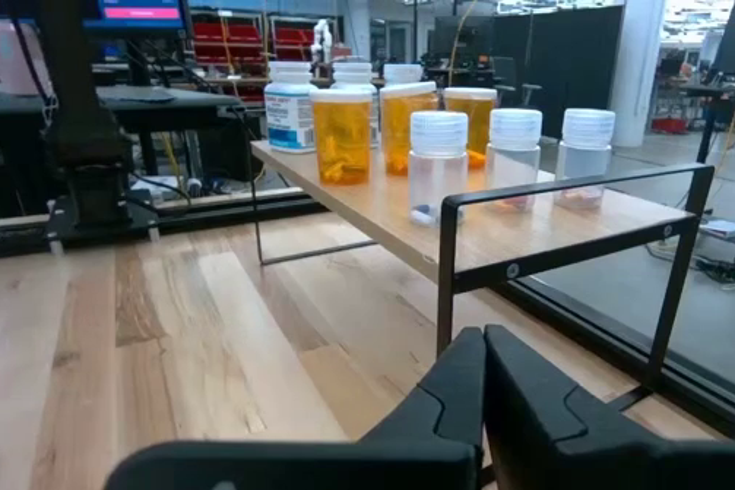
What's the minimum gripper opening that fits around the white cap at (439, 126)? A rough figure will do. Reply in plain English.
The white cap at (439, 126) is approximately 0.03 metres in width.
What is the distance between the camera and the white cap at (439, 126)? A rough figure will do. Reply in plain English.
In this image, the depth of the white cap at (439, 126) is roughly 0.26 metres.
